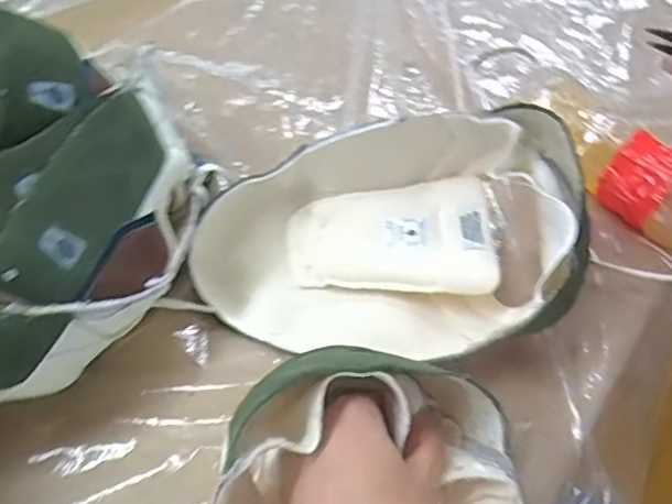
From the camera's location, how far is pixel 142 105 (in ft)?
1.226

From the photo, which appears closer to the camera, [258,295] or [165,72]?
[258,295]

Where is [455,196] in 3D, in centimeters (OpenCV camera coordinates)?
(8.0, -3.7, 44.0)

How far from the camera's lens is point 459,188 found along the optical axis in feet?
1.455

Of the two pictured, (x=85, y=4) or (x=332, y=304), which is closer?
(x=332, y=304)

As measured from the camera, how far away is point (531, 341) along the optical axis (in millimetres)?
406

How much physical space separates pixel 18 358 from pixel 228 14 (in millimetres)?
439

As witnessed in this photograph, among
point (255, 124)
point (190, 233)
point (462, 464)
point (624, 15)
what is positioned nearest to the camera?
point (462, 464)

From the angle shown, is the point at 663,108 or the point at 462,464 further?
the point at 663,108

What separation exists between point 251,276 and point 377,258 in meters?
0.084

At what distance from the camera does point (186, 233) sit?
1.350 ft

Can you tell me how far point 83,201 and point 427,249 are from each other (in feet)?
0.683

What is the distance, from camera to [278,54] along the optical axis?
2.003 ft

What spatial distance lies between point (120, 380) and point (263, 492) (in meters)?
0.127

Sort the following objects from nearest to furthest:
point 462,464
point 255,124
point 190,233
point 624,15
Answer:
point 462,464, point 190,233, point 255,124, point 624,15

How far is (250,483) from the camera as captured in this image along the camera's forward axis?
329mm

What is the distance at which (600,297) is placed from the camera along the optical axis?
0.427 m

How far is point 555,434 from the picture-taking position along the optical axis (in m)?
0.377

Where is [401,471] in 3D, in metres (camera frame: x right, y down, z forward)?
(0.030, 0.099, 0.296)

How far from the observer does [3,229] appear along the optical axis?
353mm

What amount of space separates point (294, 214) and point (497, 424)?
0.196 meters

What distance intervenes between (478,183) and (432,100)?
0.151m

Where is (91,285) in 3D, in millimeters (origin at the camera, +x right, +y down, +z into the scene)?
(-132, 18, 355)
